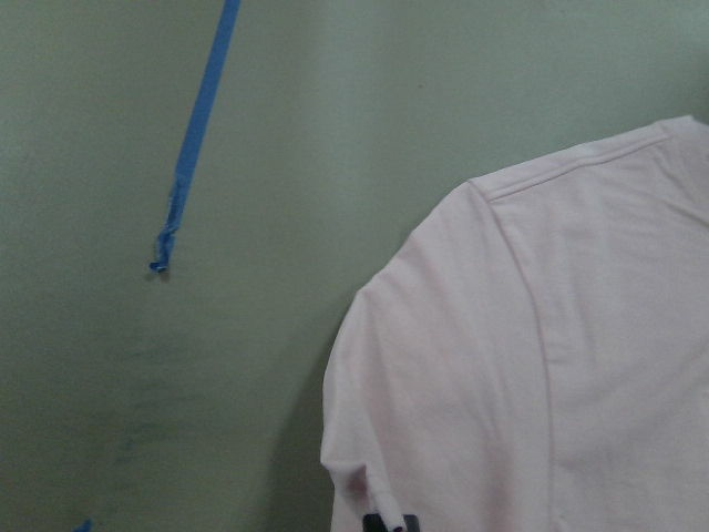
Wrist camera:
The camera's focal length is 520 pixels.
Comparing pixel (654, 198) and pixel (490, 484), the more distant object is pixel (654, 198).
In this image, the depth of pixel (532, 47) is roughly 33.0cm.
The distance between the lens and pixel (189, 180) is 26.6cm.
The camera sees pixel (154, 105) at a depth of 28.4cm.
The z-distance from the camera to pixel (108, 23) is 30.6cm.
